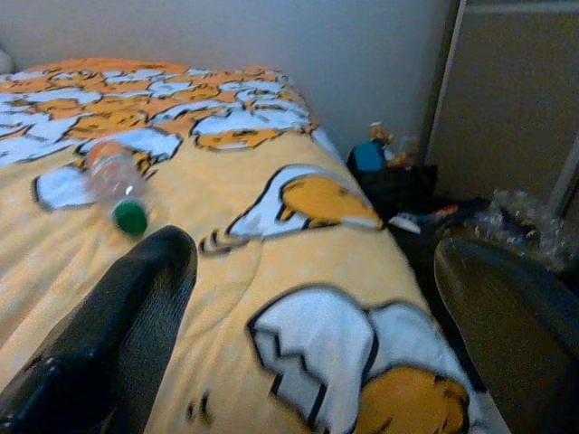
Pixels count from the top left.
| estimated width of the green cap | 3 centimeters |
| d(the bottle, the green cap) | 9 centimeters |
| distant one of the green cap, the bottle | the bottle |
